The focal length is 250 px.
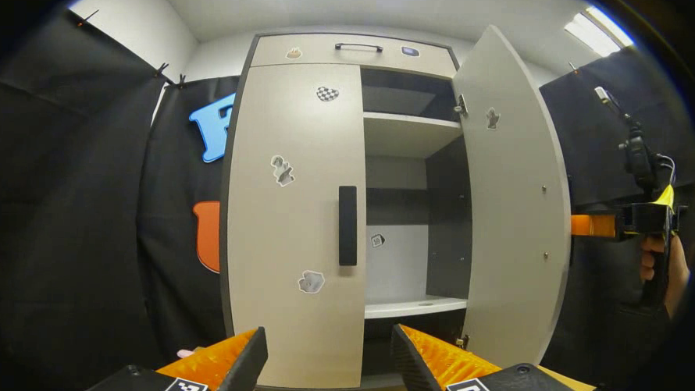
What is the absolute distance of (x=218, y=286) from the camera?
2.324ft

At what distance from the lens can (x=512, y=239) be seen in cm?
33.0

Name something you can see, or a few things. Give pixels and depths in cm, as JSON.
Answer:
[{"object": "black vertical handle", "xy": [348, 225], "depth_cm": 37.5}, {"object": "grey shoe cabinet", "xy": [351, 55], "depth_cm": 47.6}]

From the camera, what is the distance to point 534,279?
26.3 cm

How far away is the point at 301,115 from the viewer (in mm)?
430

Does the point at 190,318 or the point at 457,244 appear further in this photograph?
the point at 190,318

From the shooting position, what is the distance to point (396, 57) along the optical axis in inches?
19.35

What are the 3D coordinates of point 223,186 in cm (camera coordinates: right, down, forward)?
(-20.9, -2.3, 38.7)

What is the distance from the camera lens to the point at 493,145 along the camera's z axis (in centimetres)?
37.8

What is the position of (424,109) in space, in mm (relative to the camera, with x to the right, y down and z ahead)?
(224, -289, 669)

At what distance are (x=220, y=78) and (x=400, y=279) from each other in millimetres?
1140

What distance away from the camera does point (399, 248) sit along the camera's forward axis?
704mm

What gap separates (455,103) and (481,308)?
1.613 feet

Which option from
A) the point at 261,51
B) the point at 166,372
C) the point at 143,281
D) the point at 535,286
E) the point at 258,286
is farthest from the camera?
the point at 143,281

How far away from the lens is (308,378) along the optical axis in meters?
0.344

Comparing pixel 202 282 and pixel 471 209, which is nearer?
pixel 471 209

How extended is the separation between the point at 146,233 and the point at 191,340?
19.01 inches

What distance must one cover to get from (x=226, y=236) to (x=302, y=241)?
0.429ft
